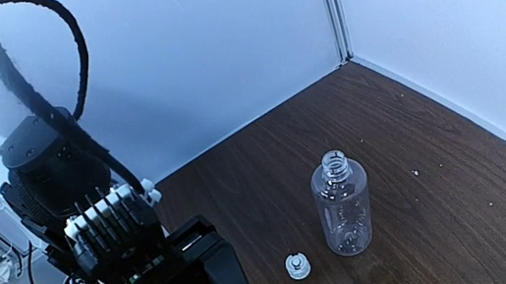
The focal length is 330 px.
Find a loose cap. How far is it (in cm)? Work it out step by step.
Pixel: (298, 266)
Endpoints: (295, 254), (300, 279)
Size in pixels = √((300 - 295)² + (279 - 254)²) = 25 px
True size ≈ 3.6 cm
Depth = focal length × true size / size in pixels = 330 × 3.6 / 25 = 47.5 cm
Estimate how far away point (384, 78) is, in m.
0.68
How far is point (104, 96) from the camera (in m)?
0.64
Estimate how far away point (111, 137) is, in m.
0.68
